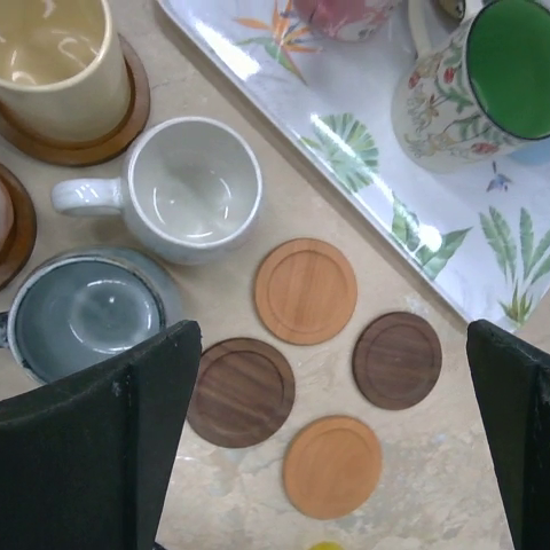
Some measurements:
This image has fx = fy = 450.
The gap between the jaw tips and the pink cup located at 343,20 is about 29.0cm.
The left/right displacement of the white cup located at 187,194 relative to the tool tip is 11.3cm left.
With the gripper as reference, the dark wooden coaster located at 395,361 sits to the right.
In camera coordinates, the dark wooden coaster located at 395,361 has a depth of 41.0cm.
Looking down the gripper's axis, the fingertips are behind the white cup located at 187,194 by 18.6cm.
